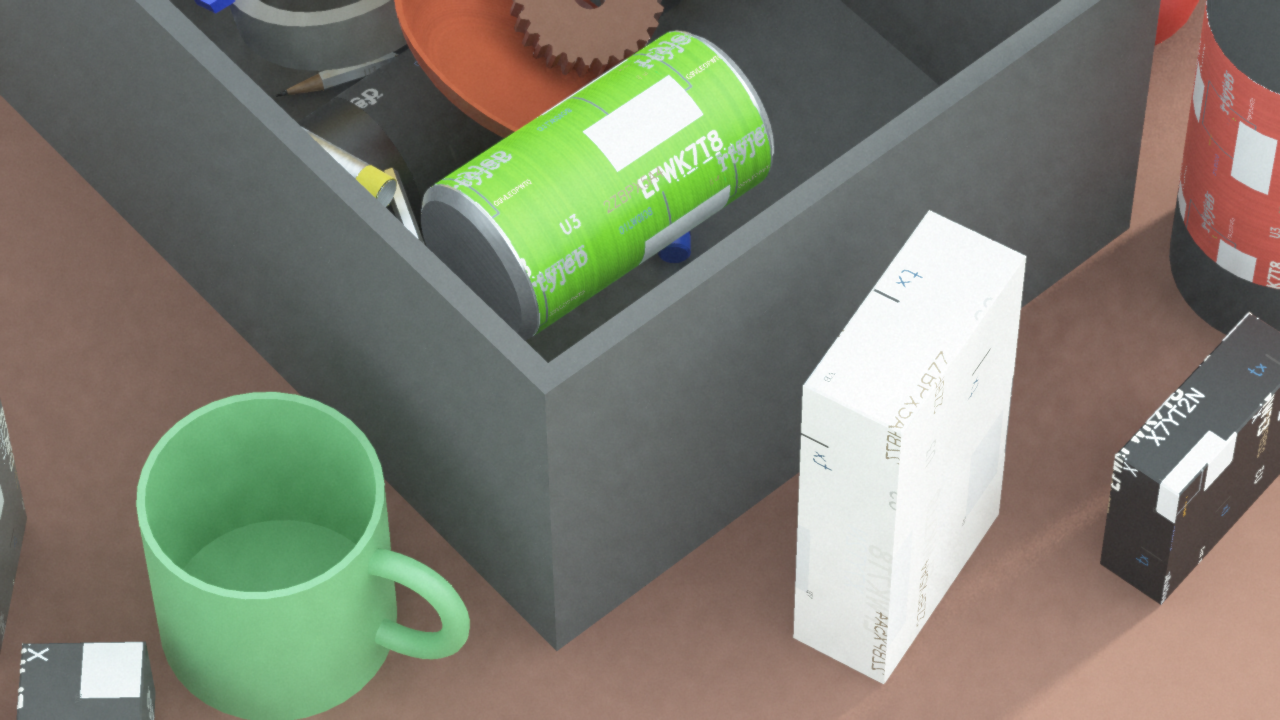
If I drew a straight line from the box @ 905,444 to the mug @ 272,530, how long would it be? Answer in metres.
0.29 m
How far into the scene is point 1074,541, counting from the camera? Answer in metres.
1.69 m
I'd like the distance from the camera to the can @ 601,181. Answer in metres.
1.61 m
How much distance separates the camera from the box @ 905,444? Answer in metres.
1.53 m
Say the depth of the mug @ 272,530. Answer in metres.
1.69 m
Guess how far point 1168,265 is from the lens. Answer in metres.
1.77 m
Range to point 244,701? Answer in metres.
1.64 m
